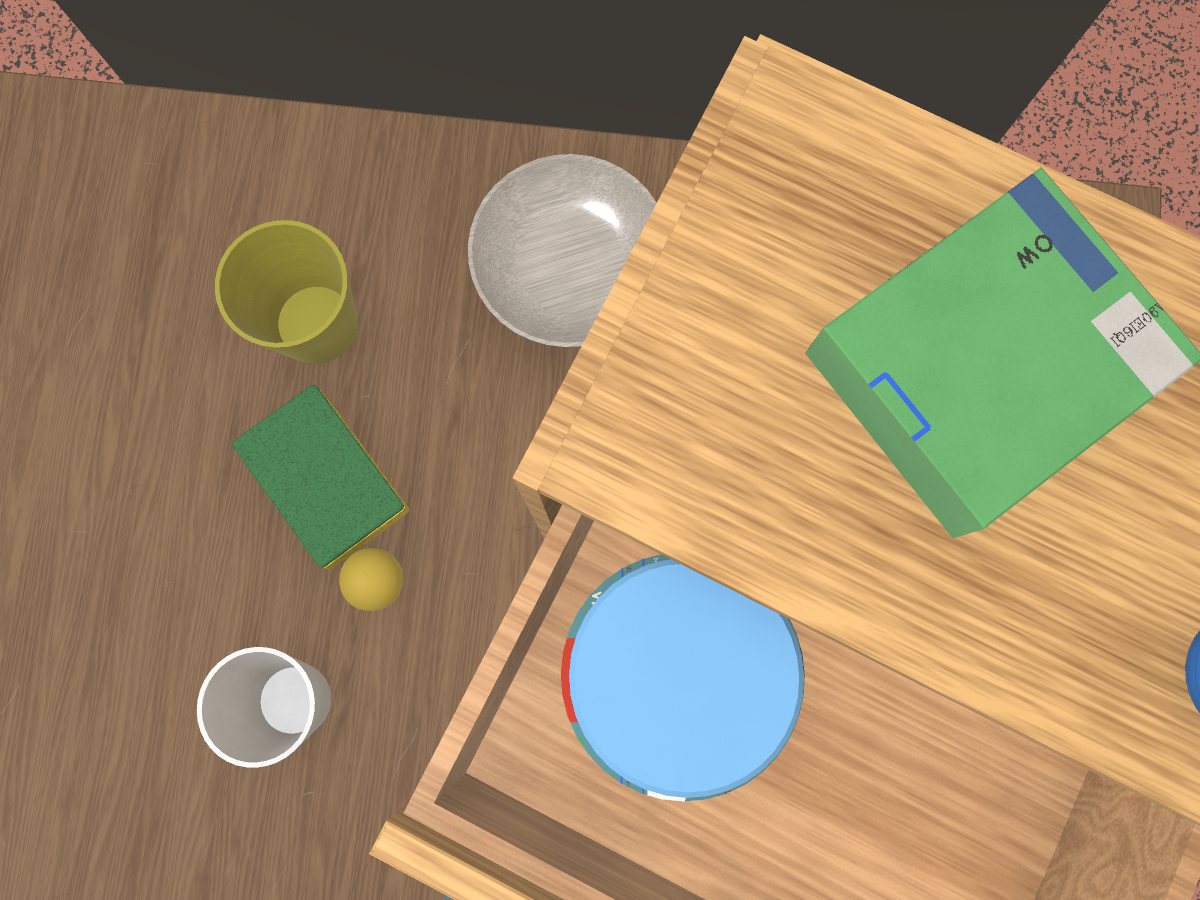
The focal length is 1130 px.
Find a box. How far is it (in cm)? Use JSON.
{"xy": [1001, 355], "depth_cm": 35.8}
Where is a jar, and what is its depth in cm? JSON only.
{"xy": [680, 681], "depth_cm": 38.6}
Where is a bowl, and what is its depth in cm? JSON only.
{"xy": [555, 244], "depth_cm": 82.9}
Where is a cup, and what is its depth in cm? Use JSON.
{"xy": [261, 706], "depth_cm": 77.3}
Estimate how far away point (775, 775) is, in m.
0.496
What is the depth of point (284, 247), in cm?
76.5
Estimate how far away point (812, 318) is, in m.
0.395
